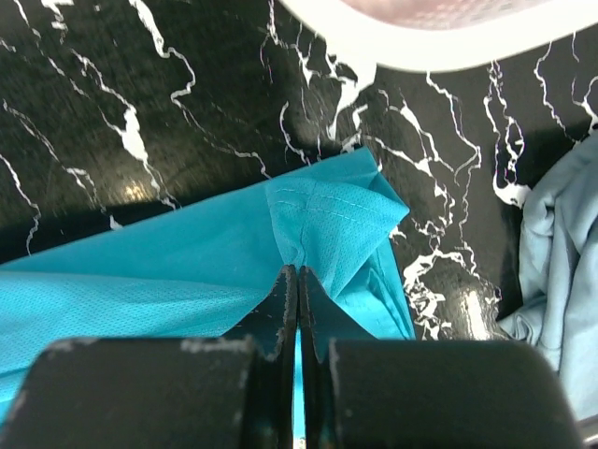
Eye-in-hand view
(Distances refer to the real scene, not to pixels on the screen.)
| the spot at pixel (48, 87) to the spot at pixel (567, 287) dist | 0.329 metres |
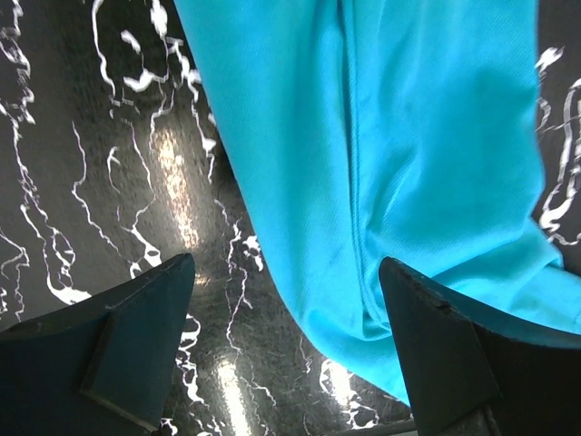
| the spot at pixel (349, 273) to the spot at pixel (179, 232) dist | 0.114 metres |
